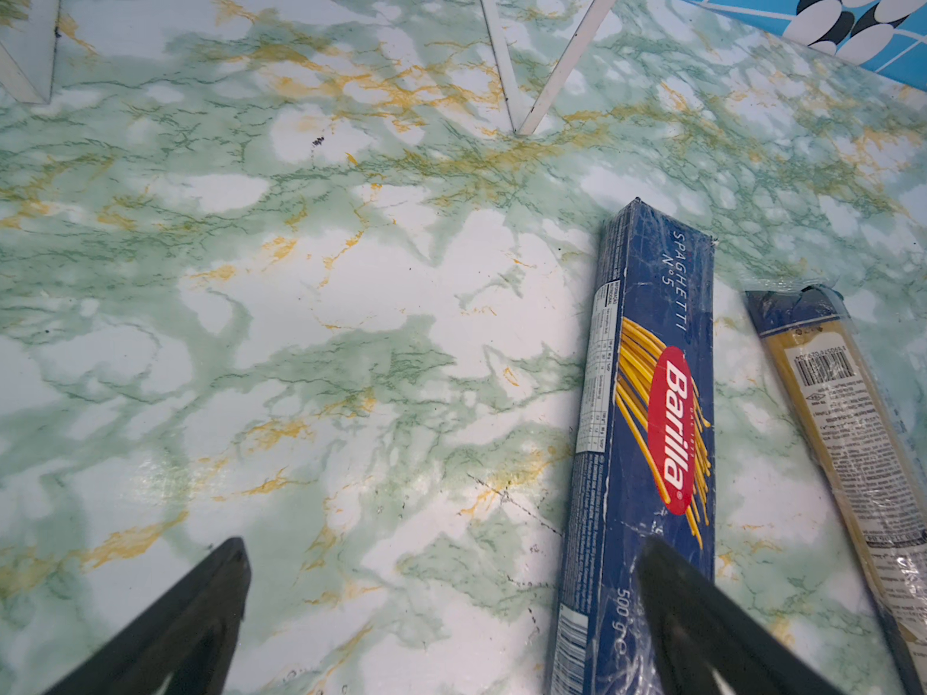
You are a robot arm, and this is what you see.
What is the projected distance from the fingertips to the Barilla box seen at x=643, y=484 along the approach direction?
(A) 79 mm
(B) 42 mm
A
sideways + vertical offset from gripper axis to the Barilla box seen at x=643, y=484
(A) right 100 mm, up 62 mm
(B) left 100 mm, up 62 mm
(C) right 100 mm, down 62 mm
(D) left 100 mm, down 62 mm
C
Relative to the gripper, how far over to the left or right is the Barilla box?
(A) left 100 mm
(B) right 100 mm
B
